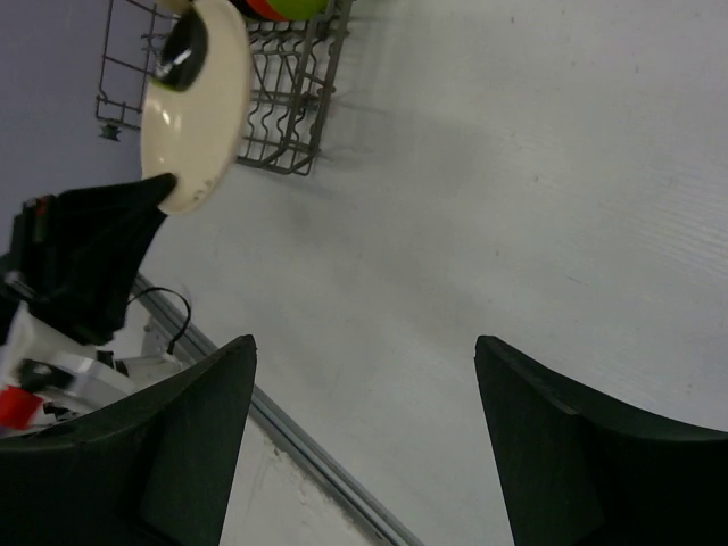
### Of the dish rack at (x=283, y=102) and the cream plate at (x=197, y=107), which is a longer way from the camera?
dish rack

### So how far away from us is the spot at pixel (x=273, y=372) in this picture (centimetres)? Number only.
53.1

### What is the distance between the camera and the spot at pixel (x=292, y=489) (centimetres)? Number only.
49.9

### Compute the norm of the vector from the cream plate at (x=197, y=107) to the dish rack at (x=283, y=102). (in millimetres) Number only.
171

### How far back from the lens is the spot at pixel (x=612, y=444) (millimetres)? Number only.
66

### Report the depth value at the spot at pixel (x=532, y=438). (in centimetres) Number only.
9.7

